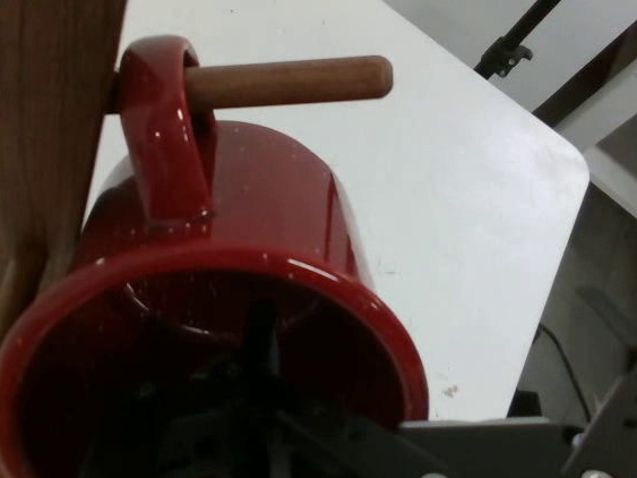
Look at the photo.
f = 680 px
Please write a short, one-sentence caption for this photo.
A red mug with its handle around a wooden peg, seen above a white table.
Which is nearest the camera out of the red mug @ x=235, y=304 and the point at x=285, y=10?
I'd say the red mug @ x=235, y=304.
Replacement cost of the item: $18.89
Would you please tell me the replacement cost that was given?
$18.89
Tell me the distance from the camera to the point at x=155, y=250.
Close to 13.5 centimetres.
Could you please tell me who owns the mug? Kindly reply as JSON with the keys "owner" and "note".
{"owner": null, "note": "The photo doesn't show who owns the mug, so I can't tell."}
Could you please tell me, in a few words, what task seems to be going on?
Handling a mug at a wooden rack
